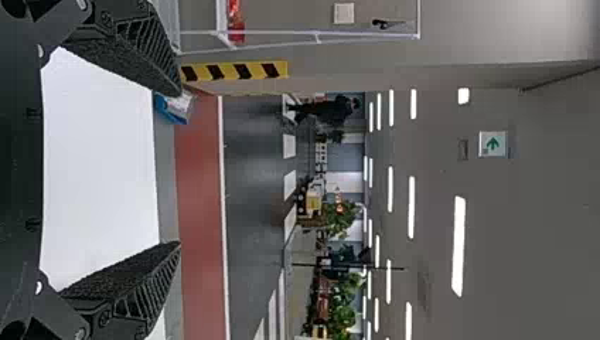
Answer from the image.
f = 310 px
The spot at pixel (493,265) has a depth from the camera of 3.10 m.
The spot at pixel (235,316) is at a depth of 3.50 m.
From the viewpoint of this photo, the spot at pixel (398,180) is 7.67 m away.
